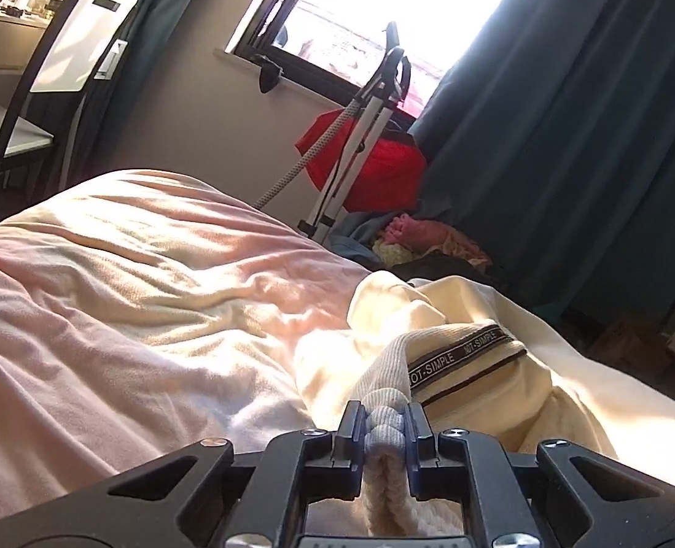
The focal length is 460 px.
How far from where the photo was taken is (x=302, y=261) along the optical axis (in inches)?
24.74

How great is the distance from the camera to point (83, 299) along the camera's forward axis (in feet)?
1.13

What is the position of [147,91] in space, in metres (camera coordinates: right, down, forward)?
(-0.800, -0.762, 1.692)

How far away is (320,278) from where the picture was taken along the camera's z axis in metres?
0.62

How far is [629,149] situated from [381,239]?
111.9 centimetres

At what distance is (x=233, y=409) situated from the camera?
0.33 meters

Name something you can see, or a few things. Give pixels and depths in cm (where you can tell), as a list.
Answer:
- dark woven band [458,357]
- white-backed chair [56,65]: 101.0 cm
- garment steamer [363,145]
- pink bedspread [74,317]: 32.1 cm

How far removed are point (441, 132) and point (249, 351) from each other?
1396 millimetres

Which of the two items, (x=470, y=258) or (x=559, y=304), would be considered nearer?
(x=470, y=258)

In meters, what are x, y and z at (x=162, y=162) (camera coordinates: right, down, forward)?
(-0.729, -0.465, 1.771)

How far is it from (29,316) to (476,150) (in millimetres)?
1591

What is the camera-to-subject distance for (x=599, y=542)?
5.1cm

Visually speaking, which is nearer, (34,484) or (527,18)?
(34,484)

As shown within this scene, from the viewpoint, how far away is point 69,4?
0.87 m

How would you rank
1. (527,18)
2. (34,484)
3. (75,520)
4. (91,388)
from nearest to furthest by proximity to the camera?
(75,520) → (34,484) → (91,388) → (527,18)

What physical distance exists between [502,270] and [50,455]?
65.80 inches

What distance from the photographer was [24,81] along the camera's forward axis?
932 millimetres

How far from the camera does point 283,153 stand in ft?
5.67
